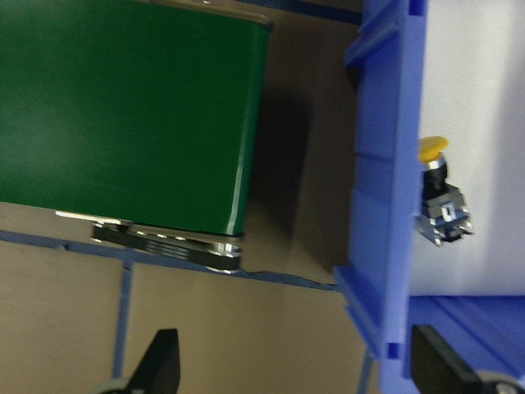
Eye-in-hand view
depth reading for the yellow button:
29.2 centimeters
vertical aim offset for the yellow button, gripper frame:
8.2 centimeters up
